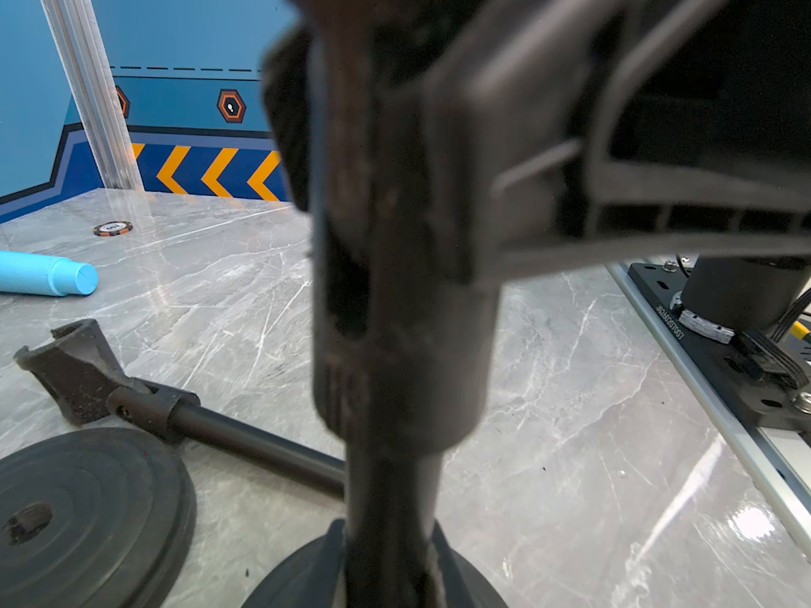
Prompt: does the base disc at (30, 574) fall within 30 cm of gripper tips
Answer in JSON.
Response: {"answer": true}

